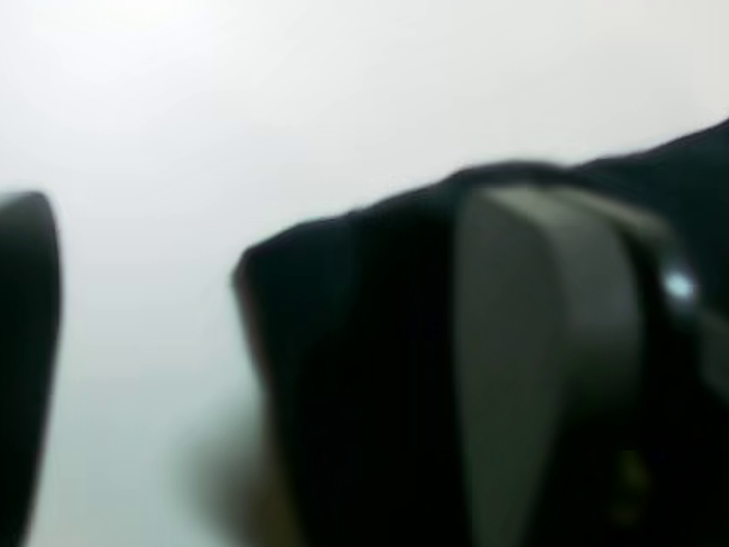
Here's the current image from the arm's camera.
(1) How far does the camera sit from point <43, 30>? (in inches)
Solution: approx. 8.9 in
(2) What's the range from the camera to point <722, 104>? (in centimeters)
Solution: approx. 30.5 cm
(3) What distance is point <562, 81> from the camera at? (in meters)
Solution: approx. 0.283 m
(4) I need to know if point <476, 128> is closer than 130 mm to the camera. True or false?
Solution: false
